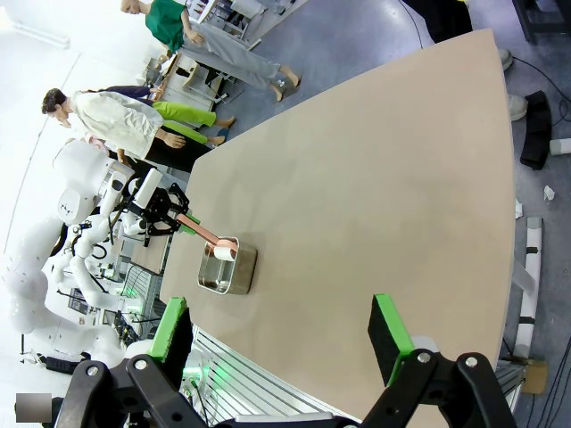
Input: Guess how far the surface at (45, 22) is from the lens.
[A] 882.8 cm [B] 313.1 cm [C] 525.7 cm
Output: B
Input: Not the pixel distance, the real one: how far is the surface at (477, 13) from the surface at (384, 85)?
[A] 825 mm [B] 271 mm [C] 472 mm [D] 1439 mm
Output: D
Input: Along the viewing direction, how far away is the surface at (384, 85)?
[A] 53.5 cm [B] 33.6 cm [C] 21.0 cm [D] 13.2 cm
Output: A
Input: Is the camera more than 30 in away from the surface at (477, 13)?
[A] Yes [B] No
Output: A
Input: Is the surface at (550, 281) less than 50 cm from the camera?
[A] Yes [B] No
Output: B
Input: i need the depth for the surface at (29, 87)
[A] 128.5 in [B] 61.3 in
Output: A
